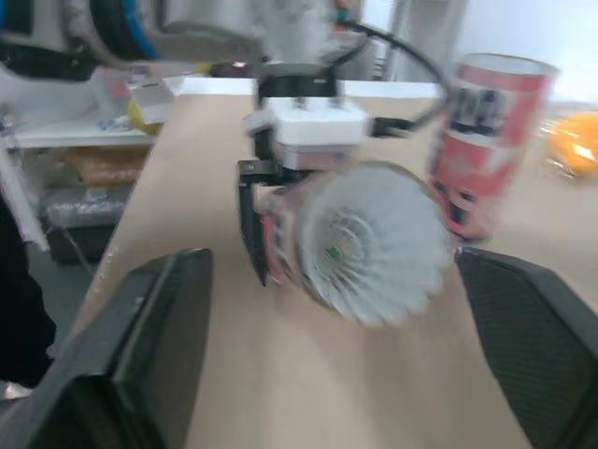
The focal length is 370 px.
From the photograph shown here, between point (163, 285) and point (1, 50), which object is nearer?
point (163, 285)

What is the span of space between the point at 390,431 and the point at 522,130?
0.756 ft

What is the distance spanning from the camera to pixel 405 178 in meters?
0.164

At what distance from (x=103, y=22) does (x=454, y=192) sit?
0.293 metres

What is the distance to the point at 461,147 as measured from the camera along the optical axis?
0.955 feet

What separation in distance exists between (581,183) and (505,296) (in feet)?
1.534

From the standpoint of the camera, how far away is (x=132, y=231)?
1.077 ft

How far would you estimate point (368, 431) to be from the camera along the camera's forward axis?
198 millimetres

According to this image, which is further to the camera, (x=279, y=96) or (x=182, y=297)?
(x=279, y=96)

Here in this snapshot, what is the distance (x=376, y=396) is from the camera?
0.704 ft

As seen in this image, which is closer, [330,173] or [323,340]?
[330,173]

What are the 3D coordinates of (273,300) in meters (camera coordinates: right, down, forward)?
(-0.021, 0.055, 0.268)

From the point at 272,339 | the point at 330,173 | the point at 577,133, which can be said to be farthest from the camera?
the point at 577,133

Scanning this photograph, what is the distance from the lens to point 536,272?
74mm

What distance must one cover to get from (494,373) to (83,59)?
325mm

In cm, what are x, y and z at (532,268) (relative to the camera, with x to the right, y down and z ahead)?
(4.8, 0.9, 7.6)

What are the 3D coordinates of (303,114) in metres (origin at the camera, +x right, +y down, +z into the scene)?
(0.001, -0.061, 0.201)

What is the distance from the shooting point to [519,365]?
0.075 meters

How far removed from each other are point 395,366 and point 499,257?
0.545 feet

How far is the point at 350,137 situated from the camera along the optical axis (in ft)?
0.654

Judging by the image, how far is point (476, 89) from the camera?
269 mm

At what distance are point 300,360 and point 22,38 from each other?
0.283 metres

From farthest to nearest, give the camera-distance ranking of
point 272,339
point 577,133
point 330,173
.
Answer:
point 577,133 > point 272,339 > point 330,173
